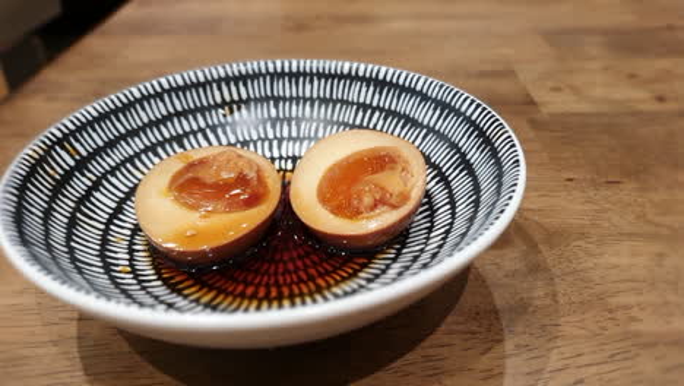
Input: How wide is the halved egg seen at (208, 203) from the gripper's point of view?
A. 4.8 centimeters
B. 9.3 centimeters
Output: A
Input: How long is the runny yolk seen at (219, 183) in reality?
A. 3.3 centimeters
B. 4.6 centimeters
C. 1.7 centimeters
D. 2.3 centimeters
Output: A
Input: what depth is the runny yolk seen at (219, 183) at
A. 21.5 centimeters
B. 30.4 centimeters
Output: B
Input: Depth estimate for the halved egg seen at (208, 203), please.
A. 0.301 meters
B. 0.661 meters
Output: A
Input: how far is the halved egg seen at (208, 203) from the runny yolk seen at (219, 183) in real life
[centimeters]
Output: 0.8 centimeters.
